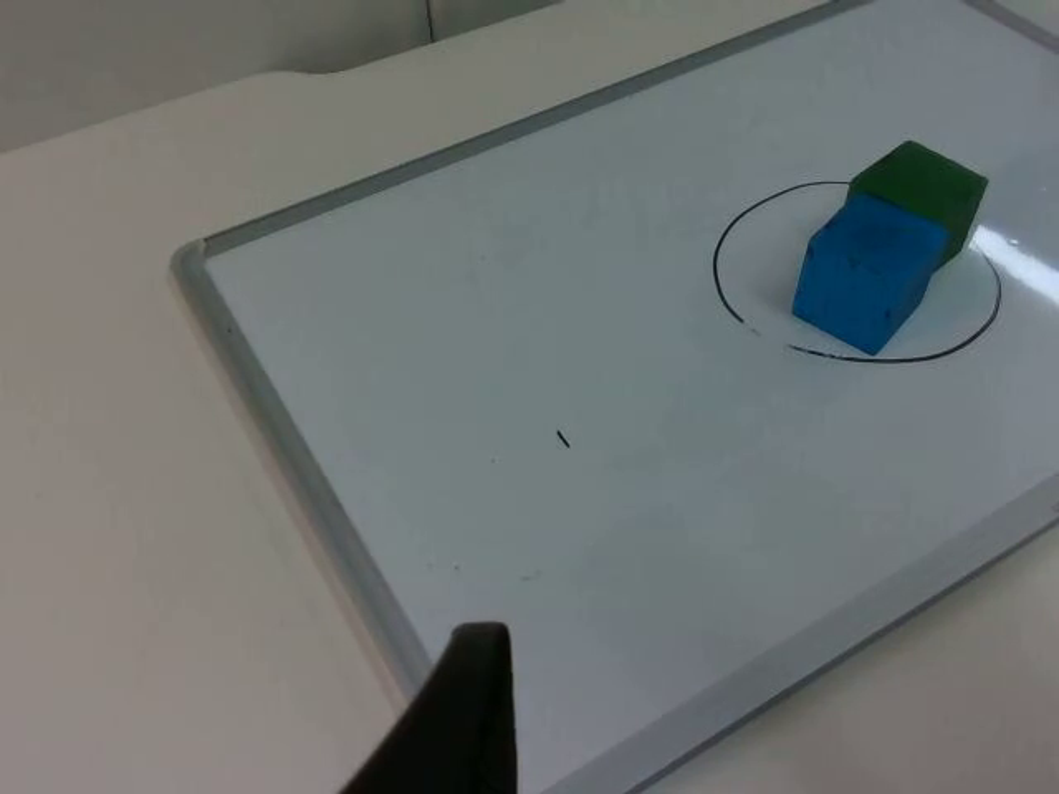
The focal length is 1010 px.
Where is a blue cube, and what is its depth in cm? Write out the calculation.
Position in the image: (869, 265)
Opposite edges: (831, 335), (898, 208)
Size in pixels = sqrt((898 - 831)^2 + (335 - 208)^2) = 144 px
Real size: about 6.8 cm
Depth = focal length * real size / size in pixels = 1010 * 6.8 / 144 = 47.7 cm
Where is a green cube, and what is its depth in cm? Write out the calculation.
Position in the image: (914, 177)
Opposite edges: (882, 157), (969, 228)
Size in pixels = sqrt((969 - 882)^2 + (228 - 157)^2) = 112 px
Real size: about 5.6 cm
Depth = focal length * real size / size in pixels = 1010 * 5.6 / 112 = 50.5 cm
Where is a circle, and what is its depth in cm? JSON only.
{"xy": [758, 252], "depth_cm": 56.1}
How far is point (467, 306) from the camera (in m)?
0.54
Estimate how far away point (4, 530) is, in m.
0.46
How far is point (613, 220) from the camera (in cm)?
58.4
